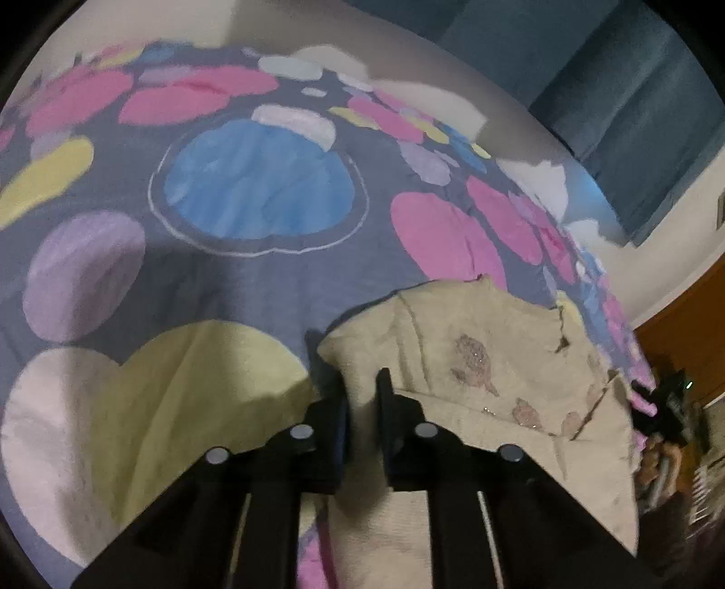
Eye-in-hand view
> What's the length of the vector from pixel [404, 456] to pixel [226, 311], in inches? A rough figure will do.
My estimate is 4 inches.
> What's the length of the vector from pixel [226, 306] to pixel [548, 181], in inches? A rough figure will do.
My estimate is 32 inches.
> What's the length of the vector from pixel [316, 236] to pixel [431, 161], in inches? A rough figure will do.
My estimate is 9 inches.
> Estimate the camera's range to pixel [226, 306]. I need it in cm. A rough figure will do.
Roughly 11 centimetres from the viewpoint.
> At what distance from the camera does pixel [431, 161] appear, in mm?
297 millimetres, roughly.
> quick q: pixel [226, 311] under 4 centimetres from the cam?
nope
